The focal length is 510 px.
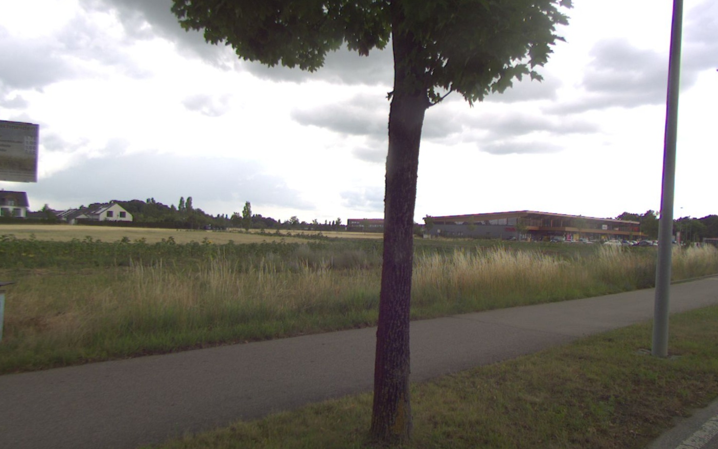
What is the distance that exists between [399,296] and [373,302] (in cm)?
62

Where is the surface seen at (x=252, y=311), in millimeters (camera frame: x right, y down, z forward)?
(-1692, 1329, 8004)

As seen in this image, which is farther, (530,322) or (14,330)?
(530,322)

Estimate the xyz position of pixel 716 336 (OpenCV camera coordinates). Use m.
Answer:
(5.14, 1.55, 7.48)

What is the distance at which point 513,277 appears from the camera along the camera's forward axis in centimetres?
1279

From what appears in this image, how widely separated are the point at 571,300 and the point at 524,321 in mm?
4014

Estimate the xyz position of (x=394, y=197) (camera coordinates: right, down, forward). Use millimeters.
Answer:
(234, -173, 3368)

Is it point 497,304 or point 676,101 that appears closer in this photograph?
point 676,101

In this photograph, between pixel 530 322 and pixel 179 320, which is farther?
pixel 530 322

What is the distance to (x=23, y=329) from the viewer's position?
6.46m

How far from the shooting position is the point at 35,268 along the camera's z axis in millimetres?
17167

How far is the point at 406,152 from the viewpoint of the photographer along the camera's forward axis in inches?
133

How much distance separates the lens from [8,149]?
19.8 ft

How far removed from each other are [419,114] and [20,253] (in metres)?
22.5

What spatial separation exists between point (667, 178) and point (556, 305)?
5.34m

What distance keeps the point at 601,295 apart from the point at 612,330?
6.22 meters

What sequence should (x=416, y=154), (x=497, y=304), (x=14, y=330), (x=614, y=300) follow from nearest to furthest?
(x=416, y=154), (x=14, y=330), (x=497, y=304), (x=614, y=300)

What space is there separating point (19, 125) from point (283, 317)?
173 inches

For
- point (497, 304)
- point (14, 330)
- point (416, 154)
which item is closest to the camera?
point (416, 154)

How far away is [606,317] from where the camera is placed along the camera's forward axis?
9.68 metres

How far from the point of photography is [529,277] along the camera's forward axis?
43.4 ft

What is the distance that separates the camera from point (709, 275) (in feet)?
68.7

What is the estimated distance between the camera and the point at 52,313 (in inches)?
331
